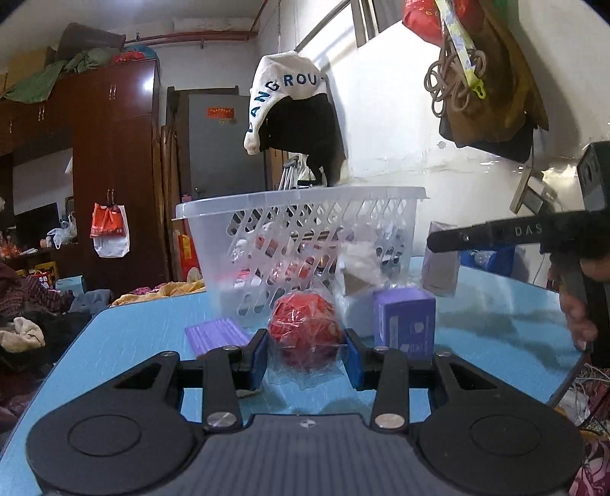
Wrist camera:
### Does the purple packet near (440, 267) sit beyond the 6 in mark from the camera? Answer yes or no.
Yes.

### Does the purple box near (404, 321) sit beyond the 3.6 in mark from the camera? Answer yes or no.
Yes.

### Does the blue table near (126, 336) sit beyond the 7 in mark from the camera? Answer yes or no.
Yes.

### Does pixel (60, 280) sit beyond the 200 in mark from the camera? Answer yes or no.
No.

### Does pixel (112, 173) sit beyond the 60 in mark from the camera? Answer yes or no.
Yes.

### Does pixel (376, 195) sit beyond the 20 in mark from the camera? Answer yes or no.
No.

